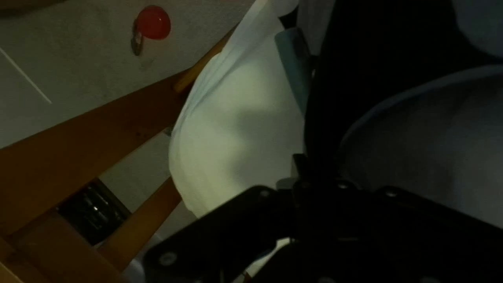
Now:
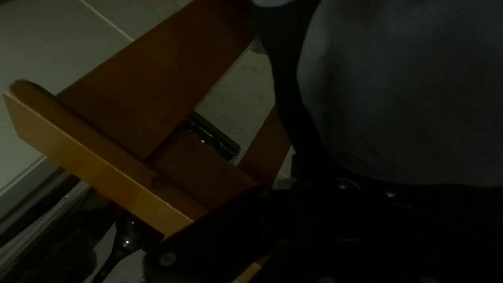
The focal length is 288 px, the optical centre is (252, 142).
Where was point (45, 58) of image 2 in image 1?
out of view
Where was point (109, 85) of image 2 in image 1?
out of view
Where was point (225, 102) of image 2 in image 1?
[130, 171]
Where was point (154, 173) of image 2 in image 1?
[12, 249]
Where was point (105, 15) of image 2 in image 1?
[22, 66]
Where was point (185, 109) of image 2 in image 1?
[62, 195]
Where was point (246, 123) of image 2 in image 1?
[147, 195]
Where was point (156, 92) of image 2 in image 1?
[40, 179]
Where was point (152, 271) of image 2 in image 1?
on the gripper
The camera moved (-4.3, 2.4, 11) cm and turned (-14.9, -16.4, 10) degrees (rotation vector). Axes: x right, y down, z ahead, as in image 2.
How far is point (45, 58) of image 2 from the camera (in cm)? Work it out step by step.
In image 1: out of view, so can't triangulate
Depth ≈ 104.6 cm
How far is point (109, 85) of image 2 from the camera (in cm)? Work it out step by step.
In image 1: out of view, so can't triangulate
Depth ≈ 21.7 cm
